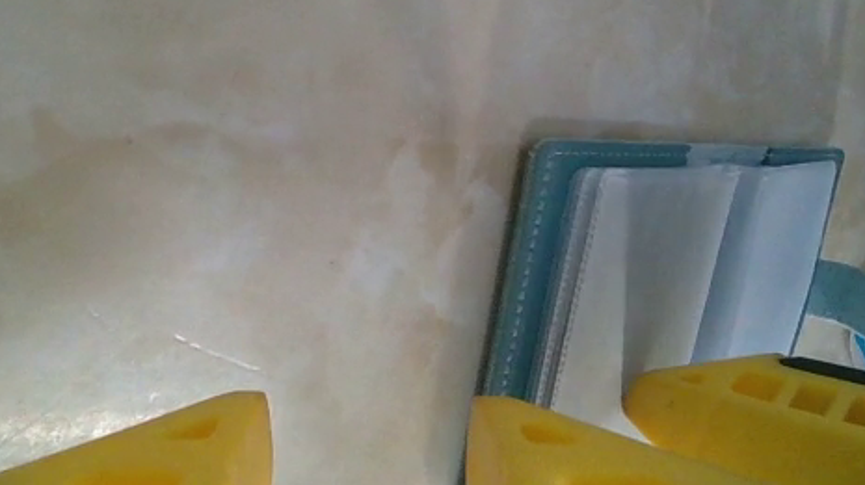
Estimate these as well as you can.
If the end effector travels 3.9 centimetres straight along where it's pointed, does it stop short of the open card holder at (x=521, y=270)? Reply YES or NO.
YES.
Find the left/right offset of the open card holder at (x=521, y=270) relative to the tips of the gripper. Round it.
Right: 0.03 metres.
